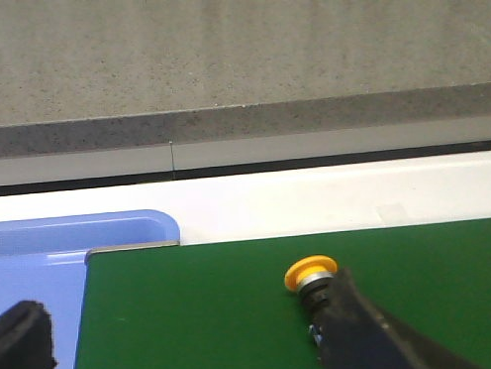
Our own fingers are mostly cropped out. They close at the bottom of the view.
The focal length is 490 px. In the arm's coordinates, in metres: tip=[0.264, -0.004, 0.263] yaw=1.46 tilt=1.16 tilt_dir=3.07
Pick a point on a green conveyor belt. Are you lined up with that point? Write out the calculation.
Green conveyor belt: at (193, 336)
Spot straight below the gripper: below the image
Offset right in the image ≈ -0.006 m
Offset up in the image ≈ 0.125 m
Image right, in the arm's axes = (cos(yaw), sin(yaw)) = (cos(1.46), sin(1.46)) = (0.111, 0.994)
Image up, in the arm's axes = (-sin(yaw), cos(yaw)) = (-0.994, 0.111)
Move = offset right * image right + offset up * image up = -0.006 * (0.111, 0.994) + 0.125 * (-0.994, 0.111) = (-0.125, 0.008) m
New position = tip + move = (0.264, -0.004) + (-0.125, 0.008) = (0.139, 0.004) m
Distance to move = sqrt((-0.125)^2 + 0.008^2) = 0.125 m
Lined up (within 0.02 m)? 0.125 >= 0.02, so no
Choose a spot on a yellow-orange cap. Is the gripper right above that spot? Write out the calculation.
Yellow-orange cap: at (317, 263)
Spot straight below the gripper: below the image
Offset right in the image ≈ 0.083 m
Offset up in the image ≈ 0.165 m
Image right, in the arm's axes = (cos(yaw), sin(yaw)) = (cos(1.46), sin(1.46)) = (0.111, 0.994)
Image up, in the arm's axes = (-sin(yaw), cos(yaw)) = (-0.994, 0.111)
Move = offset right * image right + offset up * image up = 0.083 * (0.111, 0.994) + 0.165 * (-0.994, 0.111) = (-0.155, 0.101) m
New position = tip + move = (0.264, -0.004) + (-0.155, 0.101) = (0.109, 0.097) m
Distance to move = sqrt((-0.155)^2 + 0.101^2) = 0.185 m
Lined up (within 0.02 m)? 0.185 >= 0.02, so no
